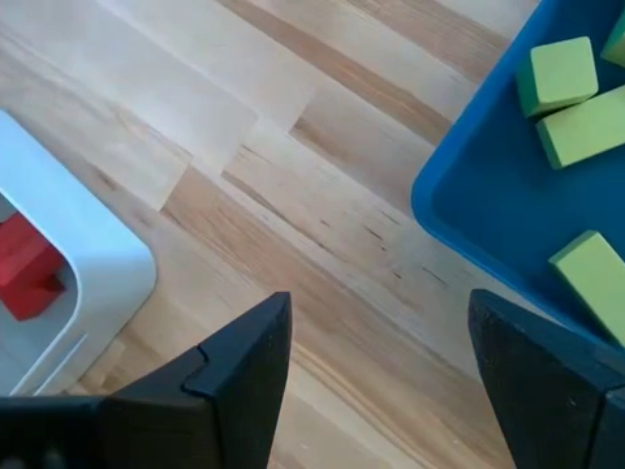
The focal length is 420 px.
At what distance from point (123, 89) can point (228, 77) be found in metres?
0.073

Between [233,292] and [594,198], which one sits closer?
[594,198]

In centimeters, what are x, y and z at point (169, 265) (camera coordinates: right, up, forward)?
(-9.3, -2.0, 28.5)

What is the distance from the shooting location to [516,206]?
240mm

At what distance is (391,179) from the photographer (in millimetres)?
258

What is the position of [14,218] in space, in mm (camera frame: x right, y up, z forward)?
(-176, 10, 262)

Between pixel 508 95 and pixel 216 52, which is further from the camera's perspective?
pixel 216 52

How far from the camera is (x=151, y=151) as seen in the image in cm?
28.6

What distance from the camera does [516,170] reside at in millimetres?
239

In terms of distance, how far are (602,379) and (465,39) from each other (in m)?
0.239

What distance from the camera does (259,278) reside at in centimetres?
27.4

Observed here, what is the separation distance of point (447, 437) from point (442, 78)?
22.2 centimetres

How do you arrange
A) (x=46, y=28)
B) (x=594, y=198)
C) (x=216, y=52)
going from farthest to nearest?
(x=46, y=28)
(x=216, y=52)
(x=594, y=198)

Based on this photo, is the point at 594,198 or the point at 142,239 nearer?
the point at 594,198

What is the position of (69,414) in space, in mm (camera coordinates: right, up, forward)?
(-21, -15, 37)

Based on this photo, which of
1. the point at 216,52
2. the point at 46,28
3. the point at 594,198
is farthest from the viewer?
the point at 46,28

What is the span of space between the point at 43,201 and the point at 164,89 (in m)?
0.103

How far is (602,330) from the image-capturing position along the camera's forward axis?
23.3cm

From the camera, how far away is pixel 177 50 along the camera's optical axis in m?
0.281

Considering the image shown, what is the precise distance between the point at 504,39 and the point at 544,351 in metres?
0.233

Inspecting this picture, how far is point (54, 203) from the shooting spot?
239mm

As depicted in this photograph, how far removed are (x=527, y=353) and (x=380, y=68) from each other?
0.221 m

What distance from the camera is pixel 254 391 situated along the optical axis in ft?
0.254
